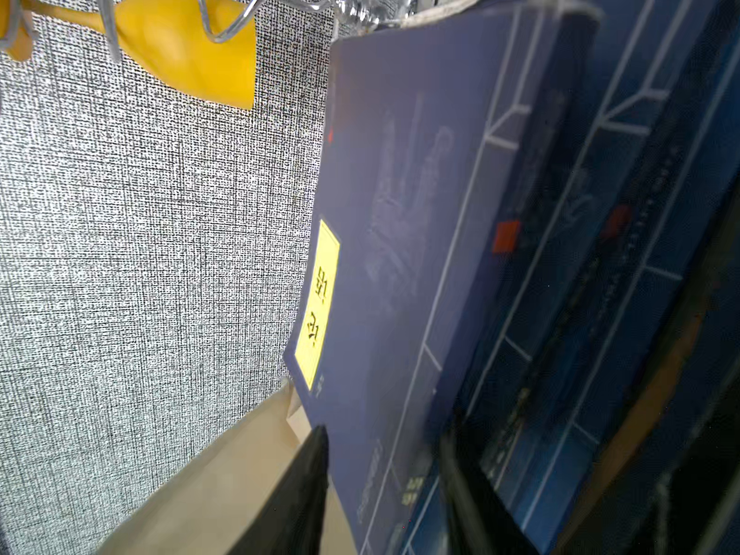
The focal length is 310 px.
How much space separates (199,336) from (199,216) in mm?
201

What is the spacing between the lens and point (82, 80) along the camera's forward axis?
37.3 cm

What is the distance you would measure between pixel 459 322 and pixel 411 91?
0.217 feet

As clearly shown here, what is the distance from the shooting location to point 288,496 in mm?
70

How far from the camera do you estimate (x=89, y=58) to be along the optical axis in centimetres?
36.8

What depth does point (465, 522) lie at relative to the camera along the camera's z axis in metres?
0.070

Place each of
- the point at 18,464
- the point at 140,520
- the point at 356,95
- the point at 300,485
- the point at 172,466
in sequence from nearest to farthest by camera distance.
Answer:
the point at 300,485, the point at 356,95, the point at 140,520, the point at 18,464, the point at 172,466

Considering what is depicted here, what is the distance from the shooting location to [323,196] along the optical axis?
0.164m

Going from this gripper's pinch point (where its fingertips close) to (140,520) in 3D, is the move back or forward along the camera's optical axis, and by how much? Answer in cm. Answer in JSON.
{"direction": "forward", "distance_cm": 13.2}

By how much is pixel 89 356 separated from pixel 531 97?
25.96 inches

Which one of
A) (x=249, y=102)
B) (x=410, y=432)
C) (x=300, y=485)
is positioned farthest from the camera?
(x=249, y=102)

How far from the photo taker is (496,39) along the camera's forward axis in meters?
0.068

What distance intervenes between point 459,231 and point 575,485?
8.1 cm

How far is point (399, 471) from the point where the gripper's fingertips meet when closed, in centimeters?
1.5

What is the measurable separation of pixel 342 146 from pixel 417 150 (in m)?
0.061

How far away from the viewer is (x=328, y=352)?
164 millimetres

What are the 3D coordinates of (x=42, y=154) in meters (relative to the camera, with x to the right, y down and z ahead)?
(-0.392, -0.138, 0.388)

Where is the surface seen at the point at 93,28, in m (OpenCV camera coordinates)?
(-0.223, -0.189, 0.258)

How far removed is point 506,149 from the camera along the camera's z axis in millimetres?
64

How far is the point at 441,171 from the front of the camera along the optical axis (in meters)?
0.082

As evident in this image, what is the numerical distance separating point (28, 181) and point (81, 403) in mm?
333

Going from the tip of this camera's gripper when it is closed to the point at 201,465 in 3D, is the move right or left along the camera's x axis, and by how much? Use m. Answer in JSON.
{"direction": "left", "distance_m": 0.145}

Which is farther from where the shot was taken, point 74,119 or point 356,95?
point 74,119

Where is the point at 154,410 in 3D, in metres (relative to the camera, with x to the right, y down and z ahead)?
(-0.388, 0.224, 0.585)

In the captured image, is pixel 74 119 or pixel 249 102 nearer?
pixel 249 102

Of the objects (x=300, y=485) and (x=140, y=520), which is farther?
(x=140, y=520)

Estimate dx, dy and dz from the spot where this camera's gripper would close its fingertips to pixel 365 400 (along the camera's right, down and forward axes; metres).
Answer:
(-0.007, -0.003, 0.030)
